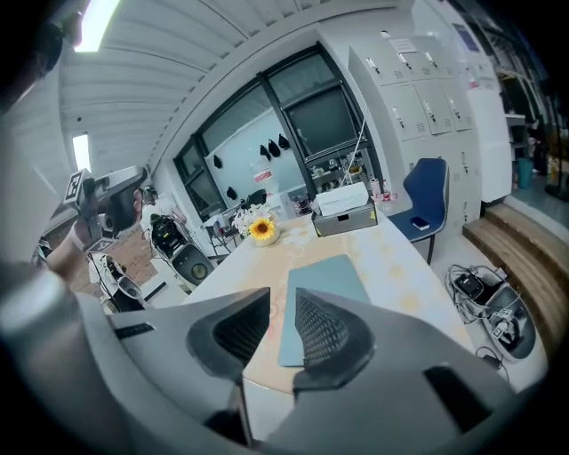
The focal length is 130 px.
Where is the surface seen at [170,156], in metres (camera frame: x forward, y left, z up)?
(2.407, 2.620, 1.570)

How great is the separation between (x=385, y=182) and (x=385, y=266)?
1531 mm

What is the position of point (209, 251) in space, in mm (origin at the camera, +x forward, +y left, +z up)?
(2885, 1703, -659)

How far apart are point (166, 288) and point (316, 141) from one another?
4.116 meters

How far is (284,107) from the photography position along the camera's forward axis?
144.2 centimetres

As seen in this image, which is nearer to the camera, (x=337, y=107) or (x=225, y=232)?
(x=337, y=107)

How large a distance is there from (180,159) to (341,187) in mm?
3706

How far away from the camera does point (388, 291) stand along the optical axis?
185 millimetres

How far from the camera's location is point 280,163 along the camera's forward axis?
1.904 meters

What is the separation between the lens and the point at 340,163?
1.696 meters

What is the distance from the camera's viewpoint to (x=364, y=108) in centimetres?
108.5

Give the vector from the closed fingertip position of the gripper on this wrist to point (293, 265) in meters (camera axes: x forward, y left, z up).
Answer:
(0.278, -0.041, -0.069)

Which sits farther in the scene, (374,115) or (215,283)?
(374,115)

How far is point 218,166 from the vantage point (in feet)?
7.478

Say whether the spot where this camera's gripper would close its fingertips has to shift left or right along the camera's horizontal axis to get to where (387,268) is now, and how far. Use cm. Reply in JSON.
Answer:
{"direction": "right", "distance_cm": 22.2}

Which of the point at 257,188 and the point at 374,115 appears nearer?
the point at 374,115

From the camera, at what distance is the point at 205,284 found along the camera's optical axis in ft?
1.547

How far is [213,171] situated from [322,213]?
8.613 ft

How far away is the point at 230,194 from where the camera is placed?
246.0 cm

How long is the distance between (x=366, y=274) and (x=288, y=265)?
0.719 ft

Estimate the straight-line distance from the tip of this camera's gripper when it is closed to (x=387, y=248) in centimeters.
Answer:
30.8

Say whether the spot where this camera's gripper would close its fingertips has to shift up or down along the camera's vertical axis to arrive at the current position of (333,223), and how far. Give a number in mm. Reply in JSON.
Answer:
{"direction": "up", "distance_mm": 54}

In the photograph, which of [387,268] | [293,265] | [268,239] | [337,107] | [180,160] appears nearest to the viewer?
[387,268]

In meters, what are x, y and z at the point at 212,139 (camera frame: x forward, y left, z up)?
(2.158, 1.324, 1.606)

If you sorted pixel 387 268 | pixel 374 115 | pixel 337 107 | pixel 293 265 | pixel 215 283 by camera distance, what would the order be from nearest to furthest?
1. pixel 387 268
2. pixel 293 265
3. pixel 215 283
4. pixel 374 115
5. pixel 337 107

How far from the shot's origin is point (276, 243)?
1.878ft

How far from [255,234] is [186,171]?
3356 millimetres
